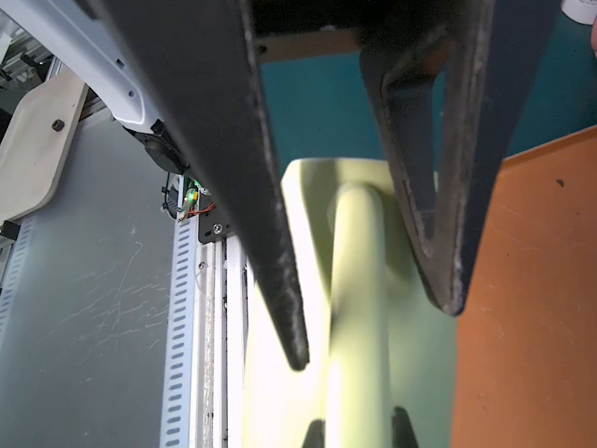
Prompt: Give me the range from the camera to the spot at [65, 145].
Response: Approximately 79.9 centimeters.

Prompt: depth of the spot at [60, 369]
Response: Approximately 53.4 centimeters.

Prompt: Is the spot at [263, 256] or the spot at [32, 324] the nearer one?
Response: The spot at [263, 256].

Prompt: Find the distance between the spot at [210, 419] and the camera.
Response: Approximately 39.6 centimeters.

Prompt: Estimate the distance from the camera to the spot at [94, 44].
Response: Approximately 33.1 centimeters.

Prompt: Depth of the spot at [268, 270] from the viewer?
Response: Approximately 7.6 centimeters.

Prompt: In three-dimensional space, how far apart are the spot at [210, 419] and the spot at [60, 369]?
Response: Approximately 27.4 centimeters.

